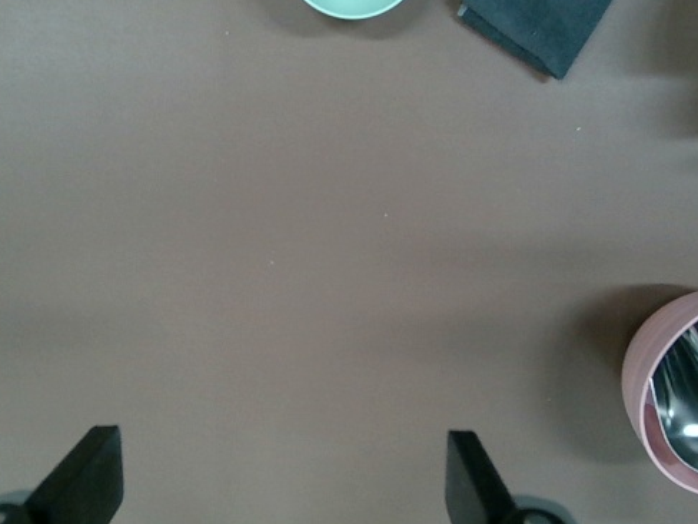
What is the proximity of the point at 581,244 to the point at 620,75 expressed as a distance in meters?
0.160

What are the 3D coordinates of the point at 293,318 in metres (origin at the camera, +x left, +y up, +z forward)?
(0.055, -0.056, 0.549)

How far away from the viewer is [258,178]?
1.677 ft

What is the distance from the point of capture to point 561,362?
22.77 inches

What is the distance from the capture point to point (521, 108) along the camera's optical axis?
51.0 centimetres

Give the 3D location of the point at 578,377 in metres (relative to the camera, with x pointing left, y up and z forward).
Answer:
(-0.236, -0.118, 0.584)

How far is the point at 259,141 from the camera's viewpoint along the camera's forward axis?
0.502 meters

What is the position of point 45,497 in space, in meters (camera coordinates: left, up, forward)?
(0.064, -0.049, 0.114)

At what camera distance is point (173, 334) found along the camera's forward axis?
1.788 ft

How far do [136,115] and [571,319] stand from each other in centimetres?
46.4

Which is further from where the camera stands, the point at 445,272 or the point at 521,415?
the point at 521,415

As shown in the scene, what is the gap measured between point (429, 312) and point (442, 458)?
0.166 metres

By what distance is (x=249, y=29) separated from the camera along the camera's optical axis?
1.565 feet

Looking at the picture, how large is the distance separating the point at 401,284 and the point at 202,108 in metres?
0.250

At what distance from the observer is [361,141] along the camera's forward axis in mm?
508

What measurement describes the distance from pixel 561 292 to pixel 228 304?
330mm

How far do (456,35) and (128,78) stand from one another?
29.7 centimetres

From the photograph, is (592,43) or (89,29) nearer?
(89,29)

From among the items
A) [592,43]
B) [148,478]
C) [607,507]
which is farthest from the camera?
[607,507]

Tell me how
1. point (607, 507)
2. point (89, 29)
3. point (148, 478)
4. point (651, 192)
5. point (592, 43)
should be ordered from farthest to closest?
point (607, 507) > point (148, 478) > point (651, 192) > point (592, 43) > point (89, 29)

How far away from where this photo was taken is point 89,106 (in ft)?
1.589

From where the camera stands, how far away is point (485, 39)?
19.37 inches
